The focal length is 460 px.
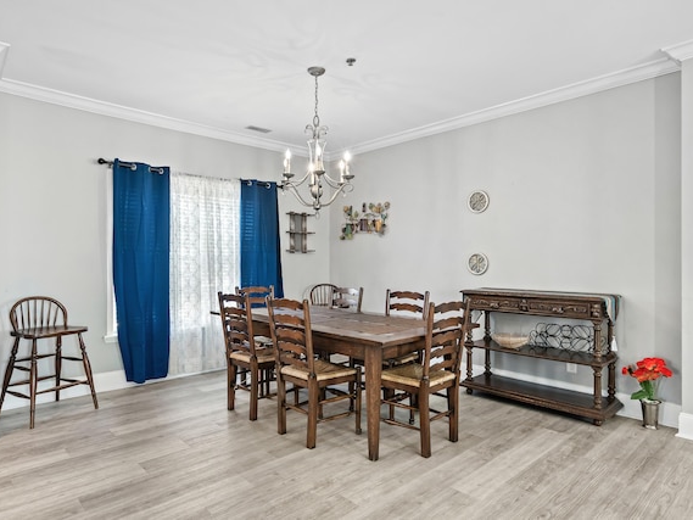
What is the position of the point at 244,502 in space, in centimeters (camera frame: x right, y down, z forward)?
(-53, 126, 242)

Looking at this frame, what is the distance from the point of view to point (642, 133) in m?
3.69

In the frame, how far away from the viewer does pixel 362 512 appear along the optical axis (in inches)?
91.5

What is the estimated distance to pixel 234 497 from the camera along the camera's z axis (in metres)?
2.47

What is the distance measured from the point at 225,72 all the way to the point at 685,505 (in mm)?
4061

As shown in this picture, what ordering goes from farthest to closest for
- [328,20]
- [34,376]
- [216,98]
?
[216,98]
[34,376]
[328,20]

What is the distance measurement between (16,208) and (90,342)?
4.42 ft

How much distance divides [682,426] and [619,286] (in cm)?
110

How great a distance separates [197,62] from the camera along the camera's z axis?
3.49m

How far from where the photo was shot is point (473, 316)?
182 inches

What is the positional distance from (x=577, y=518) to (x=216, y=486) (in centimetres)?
189

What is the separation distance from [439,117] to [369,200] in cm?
144

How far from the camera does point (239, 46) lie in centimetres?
323

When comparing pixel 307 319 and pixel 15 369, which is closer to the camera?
pixel 307 319

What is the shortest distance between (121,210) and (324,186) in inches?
107

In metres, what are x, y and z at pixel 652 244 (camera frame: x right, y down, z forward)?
(2.39, -0.12, 3.63)

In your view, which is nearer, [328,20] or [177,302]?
[328,20]

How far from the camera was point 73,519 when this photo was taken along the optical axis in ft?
7.41

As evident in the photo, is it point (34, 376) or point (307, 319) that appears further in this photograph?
point (34, 376)

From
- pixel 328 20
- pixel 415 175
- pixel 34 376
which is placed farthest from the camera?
pixel 415 175

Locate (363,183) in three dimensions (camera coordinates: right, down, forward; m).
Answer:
(0.22, -0.98, 5.94)

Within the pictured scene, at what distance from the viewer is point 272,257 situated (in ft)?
18.6

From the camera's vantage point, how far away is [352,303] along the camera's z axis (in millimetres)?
4801
